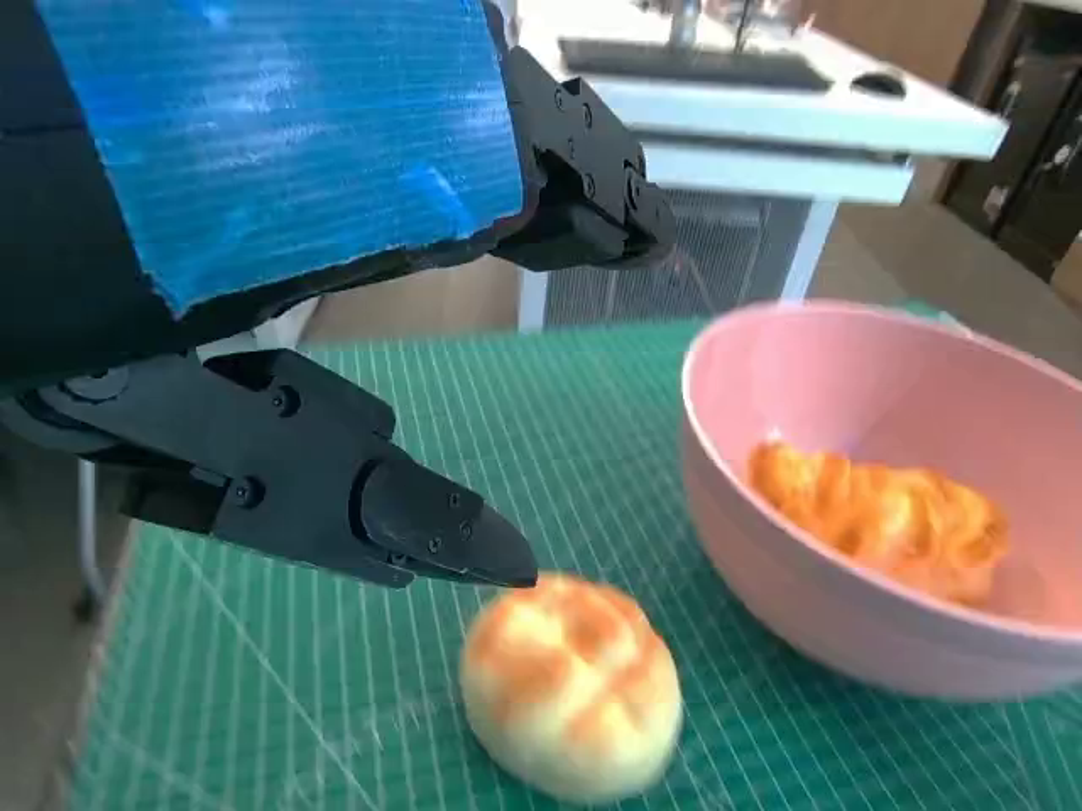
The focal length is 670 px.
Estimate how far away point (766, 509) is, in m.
0.208
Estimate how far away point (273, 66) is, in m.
0.056
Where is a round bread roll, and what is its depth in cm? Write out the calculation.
Location: (572, 683)
Edge pixels: (478, 738), (666, 647)
Size in the image = √((666 - 478)² + (738 - 647)²) = 209 px
Actual size ≈ 7.1 cm
Distance from the camera = focal length × actual size / size in the image = 670 × 7.1 / 209 = 22.8 cm
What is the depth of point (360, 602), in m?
0.279
